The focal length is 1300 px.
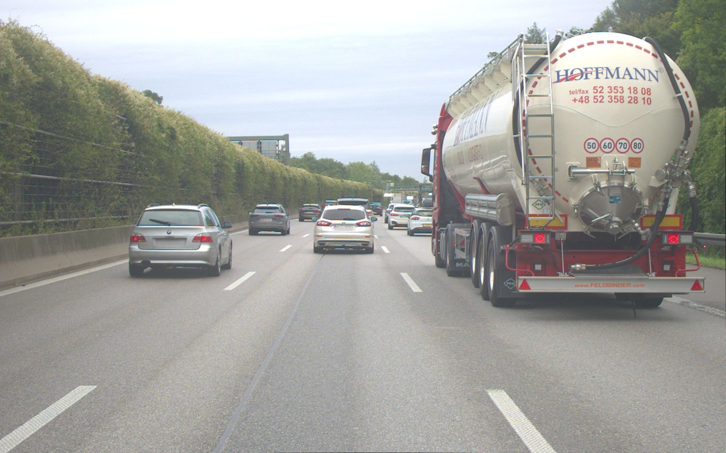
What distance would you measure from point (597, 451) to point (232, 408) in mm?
2828

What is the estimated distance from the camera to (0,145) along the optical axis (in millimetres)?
24698

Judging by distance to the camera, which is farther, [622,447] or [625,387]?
[625,387]

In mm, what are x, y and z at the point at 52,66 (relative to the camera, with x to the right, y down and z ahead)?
(-6734, -3384, 28300)

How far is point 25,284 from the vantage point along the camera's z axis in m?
23.5

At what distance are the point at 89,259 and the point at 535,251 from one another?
1430cm

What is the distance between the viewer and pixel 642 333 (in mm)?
15084

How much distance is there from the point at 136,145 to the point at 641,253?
24499mm

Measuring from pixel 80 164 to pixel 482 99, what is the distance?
39.4 ft

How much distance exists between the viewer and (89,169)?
108 feet

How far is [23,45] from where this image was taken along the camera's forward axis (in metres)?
25.7

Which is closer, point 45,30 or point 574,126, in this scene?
point 574,126

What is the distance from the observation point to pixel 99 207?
1253 inches

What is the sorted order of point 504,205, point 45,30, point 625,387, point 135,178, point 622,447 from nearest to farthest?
point 622,447, point 625,387, point 504,205, point 45,30, point 135,178

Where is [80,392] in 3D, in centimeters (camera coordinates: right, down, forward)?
(-220, 133, 1016)

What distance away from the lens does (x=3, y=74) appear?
2342cm

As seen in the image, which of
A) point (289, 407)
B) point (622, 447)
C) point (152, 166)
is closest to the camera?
point (622, 447)

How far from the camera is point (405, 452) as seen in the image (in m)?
7.97

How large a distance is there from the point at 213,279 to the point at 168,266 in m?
0.97

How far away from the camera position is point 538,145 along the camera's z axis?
16072 millimetres

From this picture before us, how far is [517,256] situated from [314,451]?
32.8ft

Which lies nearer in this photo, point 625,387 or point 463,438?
point 463,438

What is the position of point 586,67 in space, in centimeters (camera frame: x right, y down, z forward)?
(272, -186, 1563)
